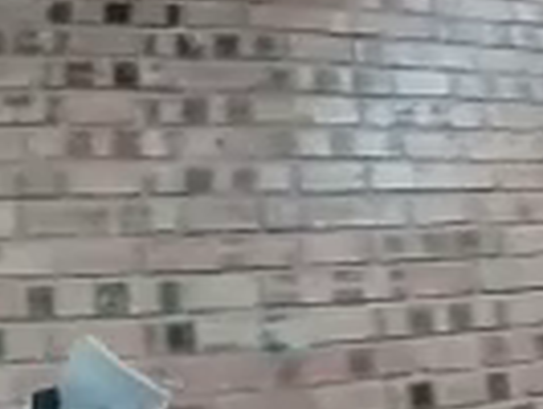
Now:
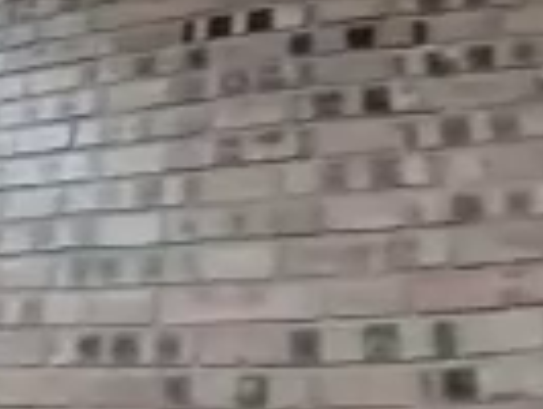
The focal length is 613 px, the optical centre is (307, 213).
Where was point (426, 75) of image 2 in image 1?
[174, 56]
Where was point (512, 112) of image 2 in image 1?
[247, 98]
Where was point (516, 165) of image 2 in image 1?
[245, 146]
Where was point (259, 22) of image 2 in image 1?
out of view
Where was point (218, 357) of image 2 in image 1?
out of view
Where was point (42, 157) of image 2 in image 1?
out of view
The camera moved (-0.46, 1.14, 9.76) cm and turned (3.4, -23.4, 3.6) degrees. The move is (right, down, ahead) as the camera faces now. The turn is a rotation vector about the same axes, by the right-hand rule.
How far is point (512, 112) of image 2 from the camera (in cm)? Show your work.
Same point in image 1: (247, 98)
Lens distortion: too large to triangulate
Depth by eye ≈ 87.9 cm
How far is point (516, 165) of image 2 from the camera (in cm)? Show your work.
Same point in image 1: (245, 146)
Lens distortion: too large to triangulate
Depth by eye ≈ 84.9 cm
